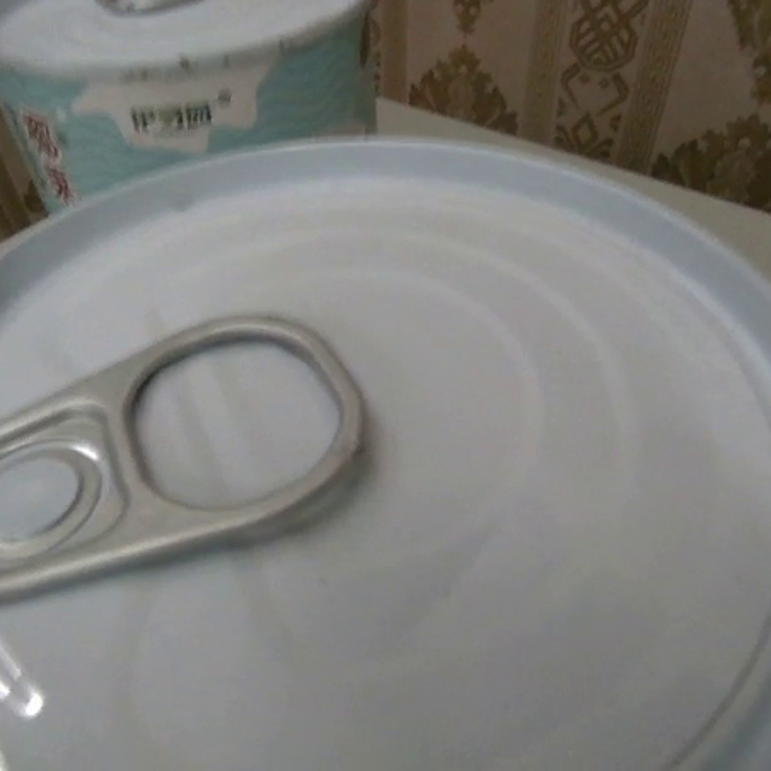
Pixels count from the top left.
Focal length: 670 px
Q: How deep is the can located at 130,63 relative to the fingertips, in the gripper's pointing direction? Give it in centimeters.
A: 4.1 cm
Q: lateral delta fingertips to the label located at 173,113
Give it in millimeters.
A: left: 34 mm
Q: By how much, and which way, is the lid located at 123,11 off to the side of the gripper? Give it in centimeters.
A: left: 4.9 cm
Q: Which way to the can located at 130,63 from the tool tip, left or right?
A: left
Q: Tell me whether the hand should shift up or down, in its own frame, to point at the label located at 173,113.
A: up
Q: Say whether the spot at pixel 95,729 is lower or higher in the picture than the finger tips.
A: lower
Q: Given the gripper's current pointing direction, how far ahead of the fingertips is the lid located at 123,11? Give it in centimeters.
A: 7.1 cm
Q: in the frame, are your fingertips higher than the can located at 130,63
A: no
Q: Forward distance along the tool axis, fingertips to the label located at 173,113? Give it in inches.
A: 1.7 in
